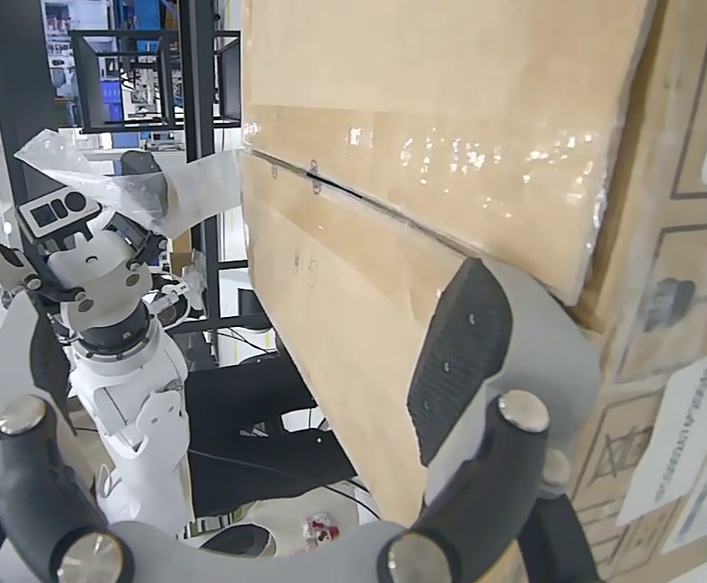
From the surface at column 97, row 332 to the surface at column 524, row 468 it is 31.7 centimeters.
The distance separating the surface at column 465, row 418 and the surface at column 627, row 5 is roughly 8.2 centimeters.
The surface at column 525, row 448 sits 6.9 centimeters from the camera.
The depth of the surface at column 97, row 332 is 30.4 centimeters.
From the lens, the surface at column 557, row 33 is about 8.9 centimeters away.
